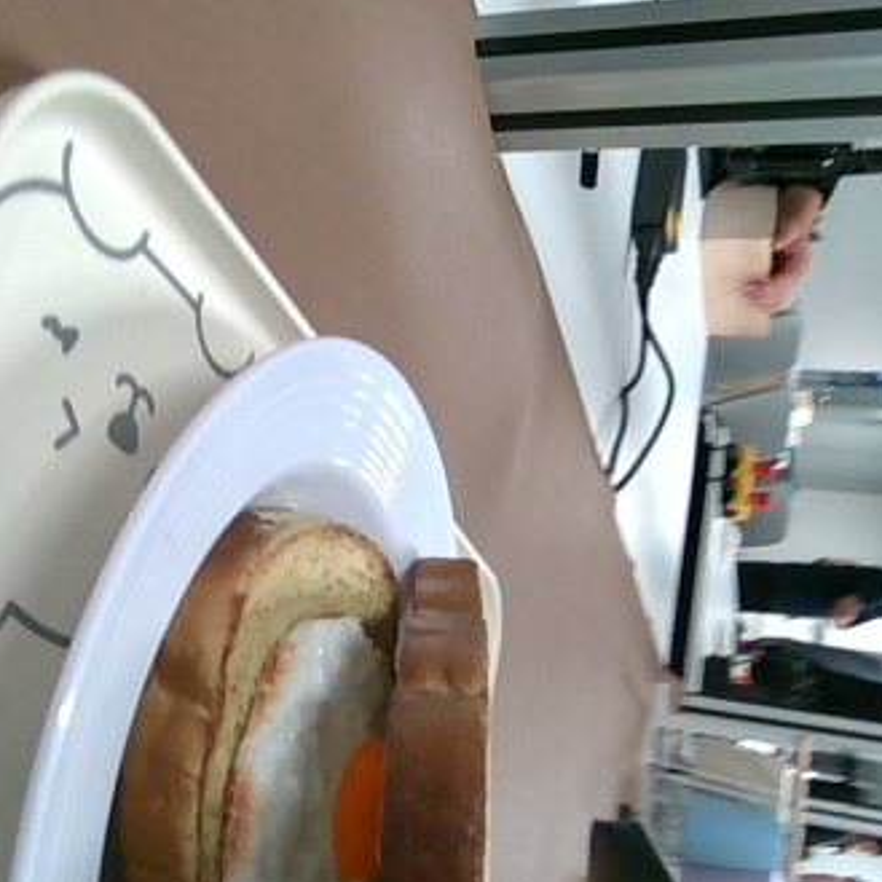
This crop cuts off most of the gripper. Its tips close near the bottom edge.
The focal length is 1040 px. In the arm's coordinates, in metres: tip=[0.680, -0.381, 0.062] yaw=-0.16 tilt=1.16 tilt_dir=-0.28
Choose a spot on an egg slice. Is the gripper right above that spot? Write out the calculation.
Egg slice: at (288, 859)
Going straight down, the gripper lands at: (101, 831)
Gap right in the picture ≈ 0.042 m
Gap up in the picture ≈ -0.026 m
Picture right, in the arm's axes = (cos(yaw), sin(yaw)) = (cos(-0.16), sin(-0.16)) = (0.987, -0.159)
Picture up, in the arm's axes = (-sin(yaw), cos(yaw)) = (0.159, 0.987)
Move = gap right × picture right + gap up × picture up = 0.042 × (0.987, -0.159) + (-0.026) × (0.159, 0.987) = (0.037, -0.032) m
Target = tip + move = (0.680, -0.381) + (0.037, -0.032) = (0.717, -0.413) m
Distance to move = √(0.037² + (-0.032)²) = 0.049 m
Lined up (within 0.02 m)? 0.049 ≥ 0.02, so no
